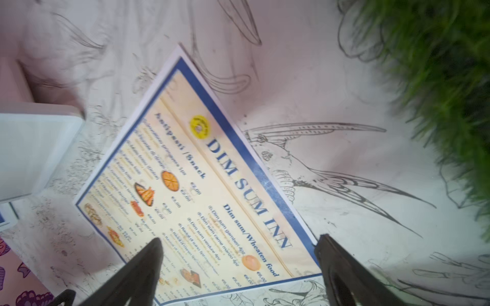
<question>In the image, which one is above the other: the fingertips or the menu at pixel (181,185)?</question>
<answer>The menu at pixel (181,185).</answer>
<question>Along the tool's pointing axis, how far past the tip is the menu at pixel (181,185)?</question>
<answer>Around 0.074 m.</answer>
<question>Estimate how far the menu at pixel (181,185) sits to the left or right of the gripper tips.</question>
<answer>Left 0.059 m.</answer>
